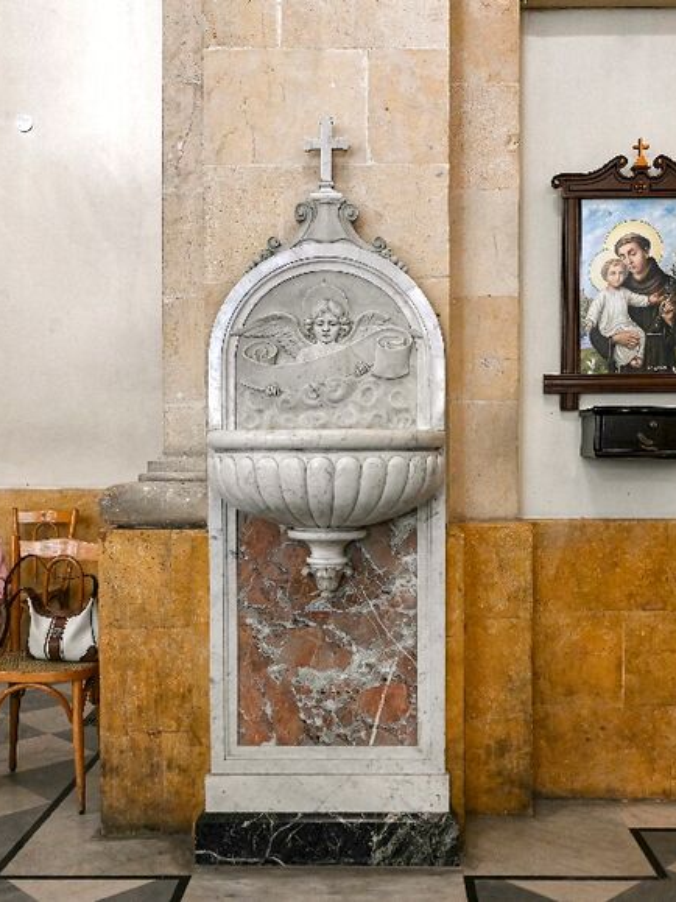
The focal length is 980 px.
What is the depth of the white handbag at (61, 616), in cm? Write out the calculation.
Endpoints: (60, 558), (60, 661)
Actual size ≈ 33.6 cm
Apparent size = 661 - 558 = 103 px
Distance from the camera = focal length · actual size / apparent size = 980 · 33.6 / 103 = 319.7 cm
